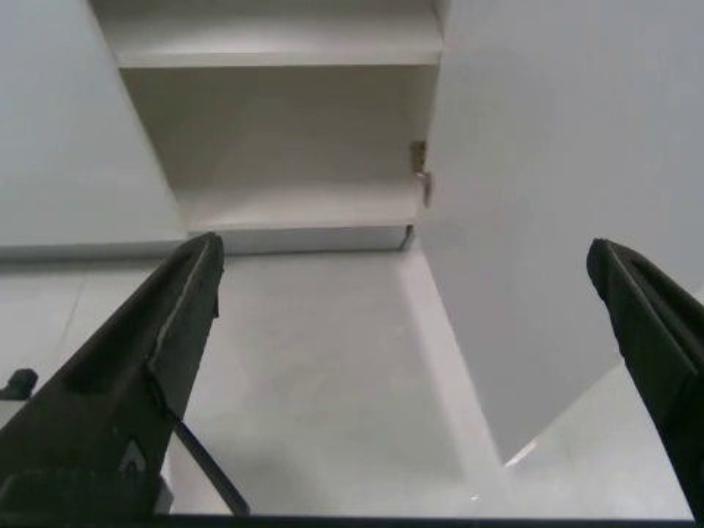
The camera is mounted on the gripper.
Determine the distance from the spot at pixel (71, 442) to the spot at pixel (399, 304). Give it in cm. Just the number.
72.7
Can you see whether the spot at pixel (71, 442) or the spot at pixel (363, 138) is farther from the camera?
spot at pixel (363, 138)
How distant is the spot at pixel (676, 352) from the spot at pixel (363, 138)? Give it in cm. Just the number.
79.0
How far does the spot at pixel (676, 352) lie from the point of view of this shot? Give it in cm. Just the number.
8.3
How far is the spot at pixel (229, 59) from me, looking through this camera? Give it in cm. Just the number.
53.5
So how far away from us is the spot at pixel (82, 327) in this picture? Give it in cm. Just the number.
78.9
